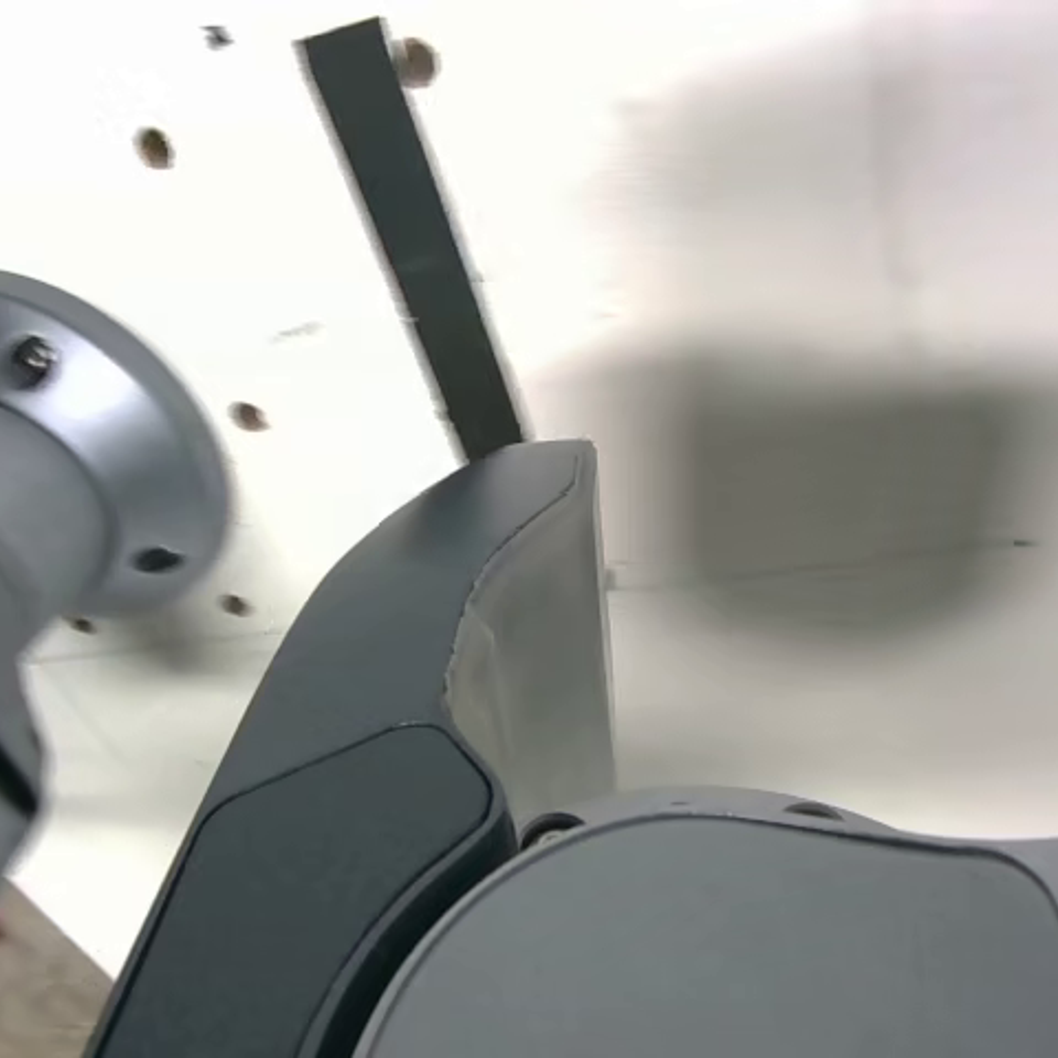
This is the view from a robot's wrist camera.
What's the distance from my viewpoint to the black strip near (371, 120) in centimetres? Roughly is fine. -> 18cm
